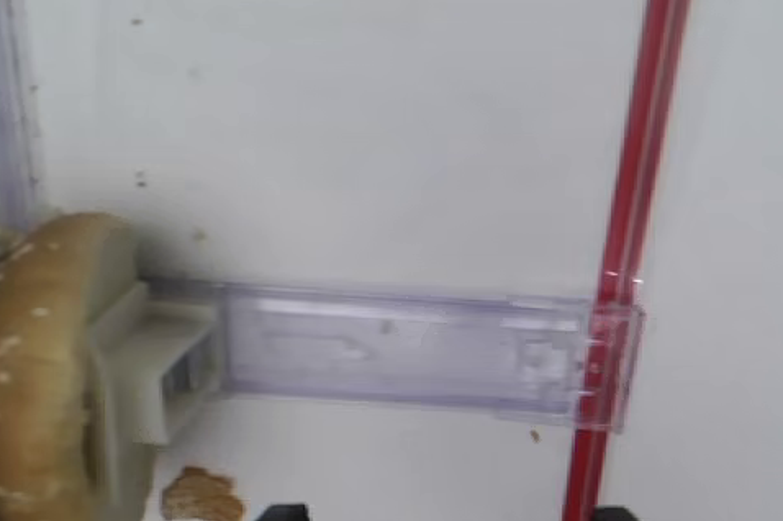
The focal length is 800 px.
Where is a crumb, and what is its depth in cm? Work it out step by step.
Location: (202, 495)
Edges: (165, 489), (245, 506)
Apparent size = √((245 - 165)² + (506 - 489)²) = 82 px
Physical size ≈ 2.5 cm
Depth = focal length × physical size / apparent size = 800 × 2.5 / 82 = 24.4 cm
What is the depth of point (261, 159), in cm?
20.9
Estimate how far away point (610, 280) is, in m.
0.218
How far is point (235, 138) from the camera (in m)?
0.207
